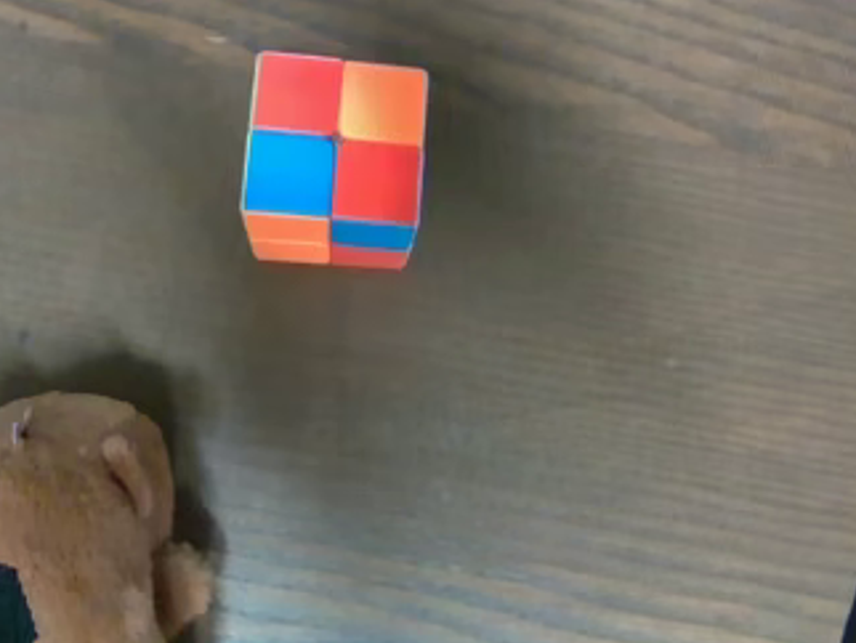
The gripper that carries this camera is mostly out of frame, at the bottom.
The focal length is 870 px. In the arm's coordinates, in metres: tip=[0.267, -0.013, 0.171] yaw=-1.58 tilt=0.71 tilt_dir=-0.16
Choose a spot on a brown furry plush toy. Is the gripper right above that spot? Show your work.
Brown furry plush toy: at (35, 490)
Going straight down, the gripper lands at: (343, 552)
Error right in the picture ≈ -0.074 m
Error up in the picture ≈ 0.015 m
Picture right, in the arm's axes = (cos(yaw), sin(yaw)) = (cos(-1.58), sin(-1.58)) = (-0.009, -1.000)
Picture up, in the arm's axes = (-sin(yaw), cos(yaw)) = (1.000, -0.009)
Move = error right × picture right + error up × picture up = -0.074 × (-0.009, -1.000) + 0.015 × (1.000, -0.009) = (0.016, 0.074) m
New position = tip + move = (0.267, -0.013) + (0.016, 0.074) = (0.283, 0.061) m
Length of the move = √(0.016² + 0.074²) = 0.076 m
Lined up (within 0.02 m)? 0.076 ≥ 0.02, so no
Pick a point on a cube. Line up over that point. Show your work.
Cube: at (330, 189)
Going straight down, the gripper lands at: (343, 552)
Error right in the picture ≈ -0.010 m
Error up in the picture ≈ 0.099 m
Picture right, in the arm's axes = (cos(yaw), sin(yaw)) = (cos(-1.58), sin(-1.58)) = (-0.009, -1.000)
Picture up, in the arm's axes = (-sin(yaw), cos(yaw)) = (1.000, -0.009)
Move = error right × picture right + error up × picture up = -0.010 × (-0.009, -1.000) + 0.099 × (1.000, -0.009) = (0.099, 0.009) m
New position = tip + move = (0.267, -0.013) + (0.099, 0.009) = (0.366, -0.004) m
Length of the move = √(0.099² + 0.009²) = 0.099 m
Lined up already (within 0.02 m)? 0.099 ≥ 0.02, so no
